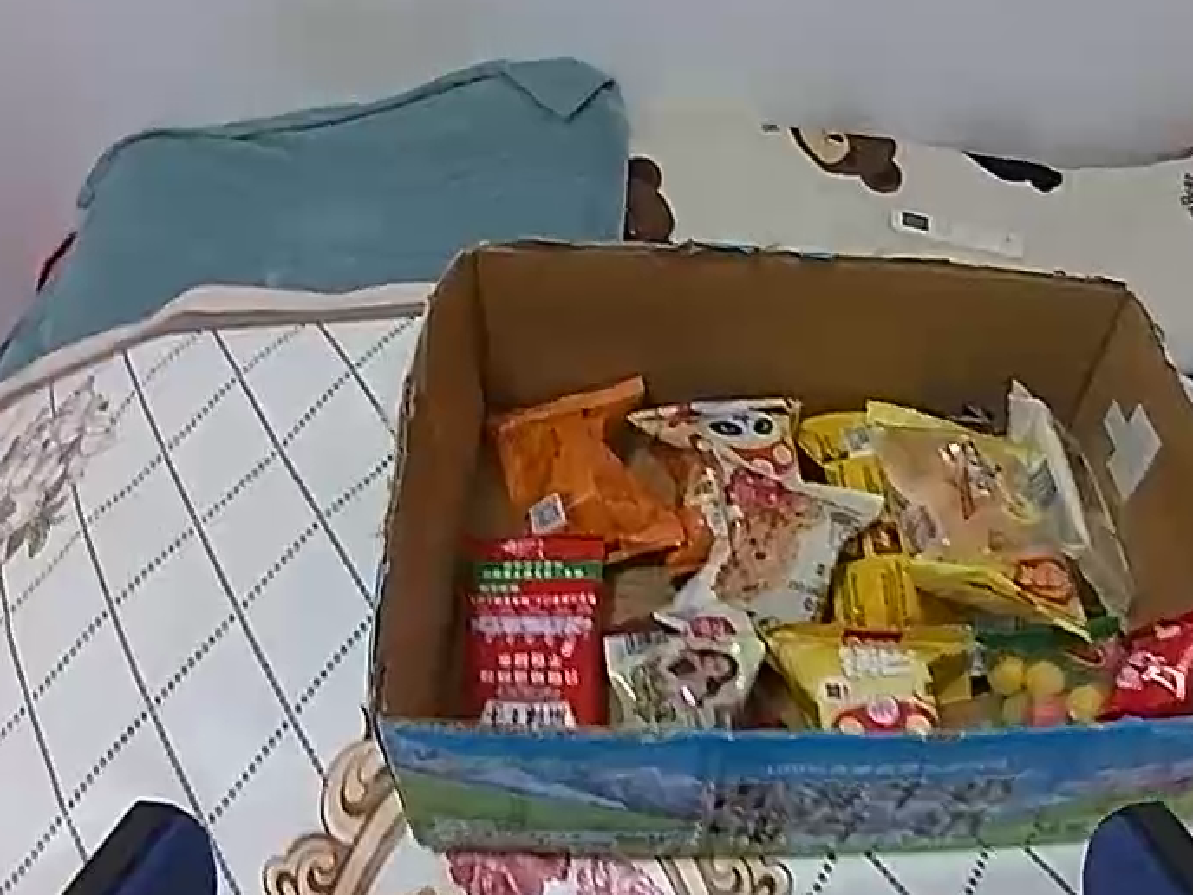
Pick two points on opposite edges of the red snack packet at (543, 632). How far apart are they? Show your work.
Physical size ~ 5.6 cm
Opposite edges: (465, 632), (600, 632)
Size in pixels = 600 - 465 = 135 px
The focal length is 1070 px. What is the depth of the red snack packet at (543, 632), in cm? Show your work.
Distance = focal length * physical size / size in pixels = 1070 * 5.6 / 135 = 44.4 cm
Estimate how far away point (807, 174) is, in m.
1.220
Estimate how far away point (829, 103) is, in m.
1.257
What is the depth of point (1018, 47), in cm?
118.5
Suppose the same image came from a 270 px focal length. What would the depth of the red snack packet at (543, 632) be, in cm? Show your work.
Distance = focal length * physical size / size in pixels = 270 * 5.6 / 135 = 11.2 cm
